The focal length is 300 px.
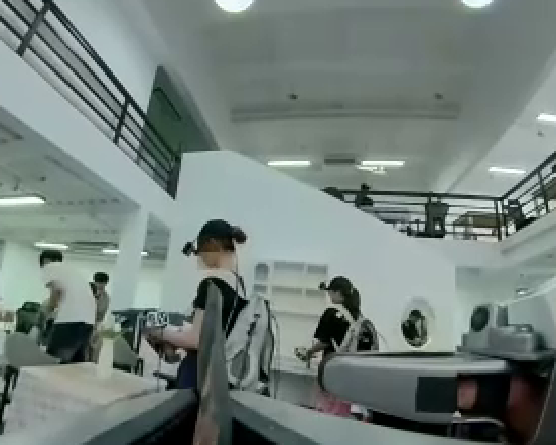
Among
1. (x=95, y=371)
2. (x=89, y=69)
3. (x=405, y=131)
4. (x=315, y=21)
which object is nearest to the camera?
(x=95, y=371)

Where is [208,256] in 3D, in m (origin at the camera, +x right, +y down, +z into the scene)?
(-0.361, 0.181, 1.568)

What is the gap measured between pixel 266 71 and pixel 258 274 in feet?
15.528

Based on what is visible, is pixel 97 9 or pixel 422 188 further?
pixel 422 188

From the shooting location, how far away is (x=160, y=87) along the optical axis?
6.727 metres

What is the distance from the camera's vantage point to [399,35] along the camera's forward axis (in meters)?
5.632

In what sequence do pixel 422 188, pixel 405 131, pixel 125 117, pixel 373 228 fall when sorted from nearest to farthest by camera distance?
pixel 125 117, pixel 373 228, pixel 405 131, pixel 422 188

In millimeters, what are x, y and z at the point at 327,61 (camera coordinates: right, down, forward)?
(1166, -3444, 6363)

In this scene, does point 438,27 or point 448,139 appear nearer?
point 438,27

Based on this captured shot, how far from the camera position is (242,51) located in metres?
6.071

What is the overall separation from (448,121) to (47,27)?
8891 mm

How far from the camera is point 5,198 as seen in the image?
3.612 metres

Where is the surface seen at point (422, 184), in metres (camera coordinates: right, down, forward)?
(5.211, -1.384, 11.058)

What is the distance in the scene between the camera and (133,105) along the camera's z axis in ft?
13.291

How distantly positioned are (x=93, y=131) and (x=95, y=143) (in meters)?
0.141

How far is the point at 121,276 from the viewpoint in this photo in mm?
3638

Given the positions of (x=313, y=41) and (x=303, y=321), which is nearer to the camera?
(x=303, y=321)

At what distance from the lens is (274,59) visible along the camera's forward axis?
20.680 ft

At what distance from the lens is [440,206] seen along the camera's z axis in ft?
23.181

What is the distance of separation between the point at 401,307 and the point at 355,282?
743mm

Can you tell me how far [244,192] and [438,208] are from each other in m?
4.740

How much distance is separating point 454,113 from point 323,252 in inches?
236.78

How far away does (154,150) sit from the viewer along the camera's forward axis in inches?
197.81
